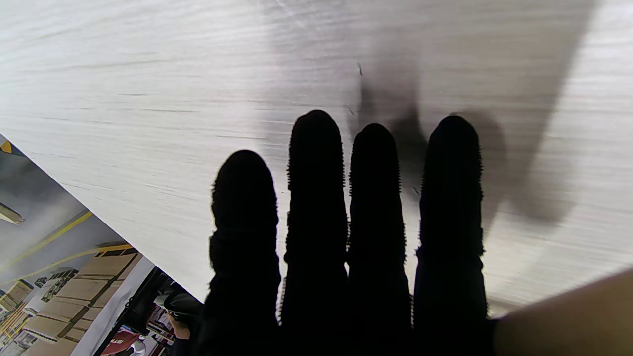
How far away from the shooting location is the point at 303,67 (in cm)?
9.9

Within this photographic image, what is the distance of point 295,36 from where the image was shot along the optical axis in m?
0.092

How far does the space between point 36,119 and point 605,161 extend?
0.300 metres

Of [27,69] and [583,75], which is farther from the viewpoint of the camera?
[27,69]

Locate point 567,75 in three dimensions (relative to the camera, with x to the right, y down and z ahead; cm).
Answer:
(7.2, -3.0, 7.9)

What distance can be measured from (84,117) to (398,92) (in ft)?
0.588

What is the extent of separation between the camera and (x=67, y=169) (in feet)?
0.703

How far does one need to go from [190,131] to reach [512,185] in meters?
0.154

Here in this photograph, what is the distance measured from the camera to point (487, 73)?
8.4 cm

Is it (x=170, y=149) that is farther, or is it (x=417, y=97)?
(x=170, y=149)

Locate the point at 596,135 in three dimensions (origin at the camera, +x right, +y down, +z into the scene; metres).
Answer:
(0.091, -0.014, 0.088)

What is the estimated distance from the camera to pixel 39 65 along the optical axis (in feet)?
0.447

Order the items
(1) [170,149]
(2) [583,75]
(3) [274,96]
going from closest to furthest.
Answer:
1. (2) [583,75]
2. (3) [274,96]
3. (1) [170,149]

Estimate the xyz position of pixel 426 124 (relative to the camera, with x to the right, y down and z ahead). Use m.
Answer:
(0.039, -0.020, 0.103)

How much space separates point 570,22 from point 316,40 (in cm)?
7.1

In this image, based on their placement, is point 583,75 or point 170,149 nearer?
point 583,75

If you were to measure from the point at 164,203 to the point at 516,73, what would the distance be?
23.0 cm

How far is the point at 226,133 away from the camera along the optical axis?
135 millimetres

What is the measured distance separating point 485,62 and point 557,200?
2.79 inches

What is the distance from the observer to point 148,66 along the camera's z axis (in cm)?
11.9

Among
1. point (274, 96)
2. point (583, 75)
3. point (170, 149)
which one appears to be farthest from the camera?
point (170, 149)

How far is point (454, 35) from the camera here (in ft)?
0.261

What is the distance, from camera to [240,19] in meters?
0.093
